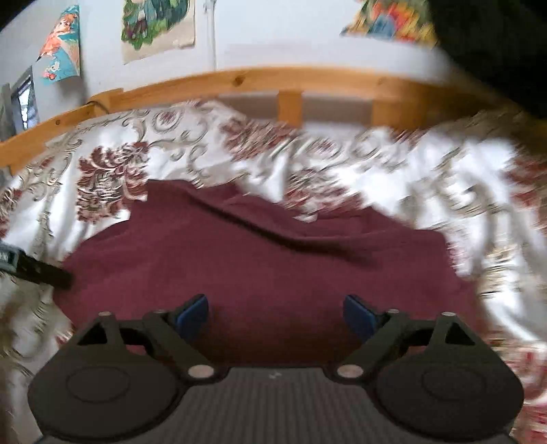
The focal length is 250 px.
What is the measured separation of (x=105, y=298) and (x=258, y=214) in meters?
0.190

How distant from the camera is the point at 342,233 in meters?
0.260

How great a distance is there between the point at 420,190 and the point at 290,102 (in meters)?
0.310

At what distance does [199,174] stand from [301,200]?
8.16 inches

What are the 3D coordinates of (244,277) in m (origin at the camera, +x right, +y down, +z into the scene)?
(-0.030, 0.038, 0.233)

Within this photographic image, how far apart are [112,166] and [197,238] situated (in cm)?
26.1

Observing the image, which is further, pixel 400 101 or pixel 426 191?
pixel 400 101

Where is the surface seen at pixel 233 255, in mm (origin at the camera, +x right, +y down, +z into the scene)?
(-43, 19, 254)

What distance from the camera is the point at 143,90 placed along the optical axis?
0.497 metres

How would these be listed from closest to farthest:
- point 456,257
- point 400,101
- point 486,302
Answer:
point 486,302, point 456,257, point 400,101

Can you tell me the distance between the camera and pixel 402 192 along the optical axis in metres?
0.284

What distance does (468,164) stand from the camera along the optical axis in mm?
267

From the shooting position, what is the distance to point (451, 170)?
0.927 ft

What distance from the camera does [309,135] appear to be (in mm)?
460

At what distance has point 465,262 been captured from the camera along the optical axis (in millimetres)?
217

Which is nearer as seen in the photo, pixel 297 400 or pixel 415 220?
pixel 297 400

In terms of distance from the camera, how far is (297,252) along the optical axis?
0.833 ft

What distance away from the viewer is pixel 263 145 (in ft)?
1.483

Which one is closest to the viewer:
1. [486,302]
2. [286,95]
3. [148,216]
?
[486,302]

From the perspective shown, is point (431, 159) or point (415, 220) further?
point (431, 159)

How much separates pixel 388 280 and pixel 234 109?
46.4cm

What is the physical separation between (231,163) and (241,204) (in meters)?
0.155

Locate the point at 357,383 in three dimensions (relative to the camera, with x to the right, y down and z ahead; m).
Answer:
(0.020, 0.036, 0.052)
